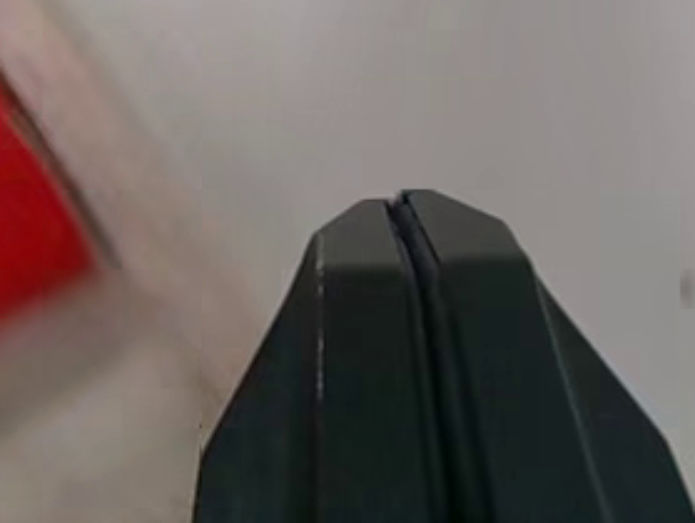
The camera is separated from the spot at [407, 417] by 6.5 cm.
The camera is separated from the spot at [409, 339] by 7.0 cm.
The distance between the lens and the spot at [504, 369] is 6.8 cm.
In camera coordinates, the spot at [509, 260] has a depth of 7.6 cm.
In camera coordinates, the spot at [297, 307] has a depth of 7.6 cm.
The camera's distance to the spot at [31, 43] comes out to 13.3 cm.
